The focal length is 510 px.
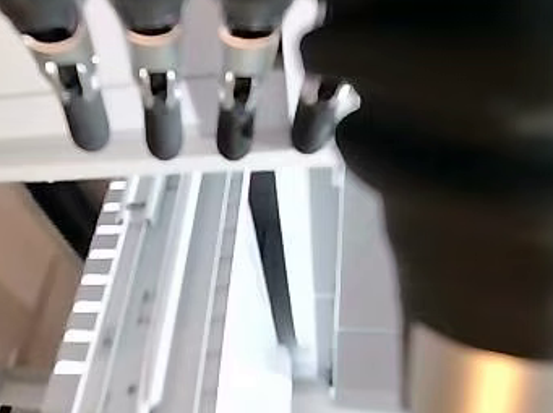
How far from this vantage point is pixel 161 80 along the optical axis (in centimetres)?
16.4

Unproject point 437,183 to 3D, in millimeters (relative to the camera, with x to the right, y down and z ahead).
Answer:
(19, -2, 67)

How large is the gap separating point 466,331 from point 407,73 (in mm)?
41

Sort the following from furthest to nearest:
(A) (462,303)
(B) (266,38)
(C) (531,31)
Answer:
(B) (266,38)
(A) (462,303)
(C) (531,31)

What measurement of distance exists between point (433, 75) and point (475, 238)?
2.2cm

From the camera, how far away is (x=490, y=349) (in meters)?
0.079

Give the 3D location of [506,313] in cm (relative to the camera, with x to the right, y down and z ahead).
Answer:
(3.2, 1.5, 7.4)

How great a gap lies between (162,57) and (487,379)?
11.6 centimetres

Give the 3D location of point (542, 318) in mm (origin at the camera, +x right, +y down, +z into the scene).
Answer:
(36, 16, 73)

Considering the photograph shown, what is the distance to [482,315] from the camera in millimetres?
76

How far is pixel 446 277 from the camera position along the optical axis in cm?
7.6

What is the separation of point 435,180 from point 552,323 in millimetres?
27

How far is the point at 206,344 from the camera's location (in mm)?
472

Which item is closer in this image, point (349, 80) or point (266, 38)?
point (349, 80)

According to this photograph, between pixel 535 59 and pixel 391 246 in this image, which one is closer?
pixel 535 59

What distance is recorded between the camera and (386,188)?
7.4cm

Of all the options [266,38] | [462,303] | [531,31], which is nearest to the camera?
[531,31]

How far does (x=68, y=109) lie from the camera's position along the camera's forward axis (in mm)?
163

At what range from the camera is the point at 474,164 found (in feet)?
0.208

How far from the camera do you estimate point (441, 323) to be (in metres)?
0.082

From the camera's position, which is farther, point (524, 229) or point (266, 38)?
point (266, 38)
